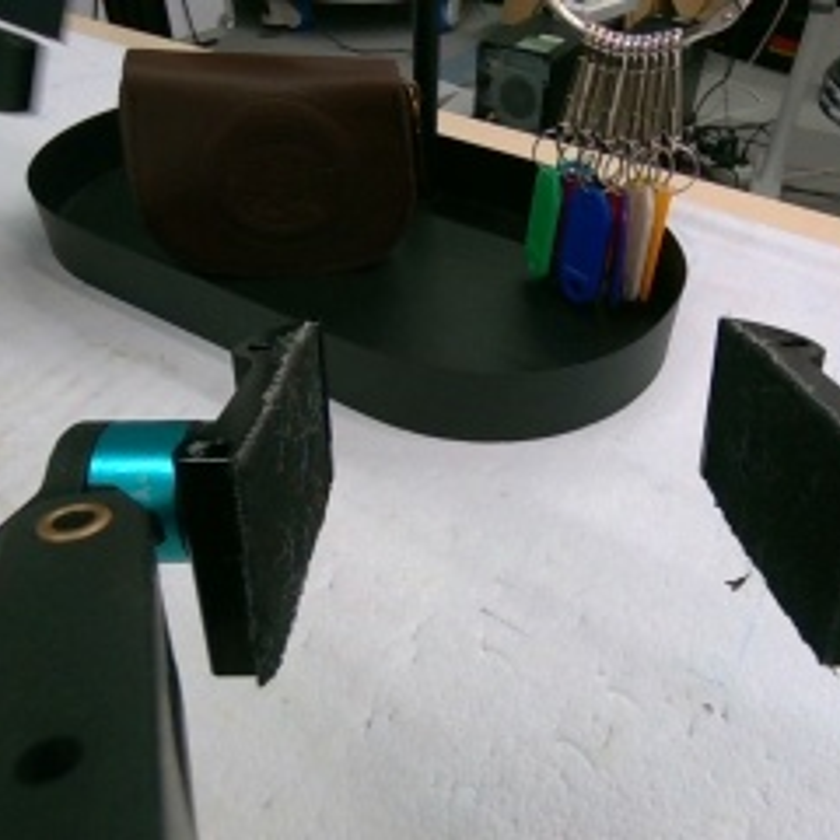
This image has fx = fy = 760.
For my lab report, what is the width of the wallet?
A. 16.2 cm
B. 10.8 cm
B. 10.8 cm
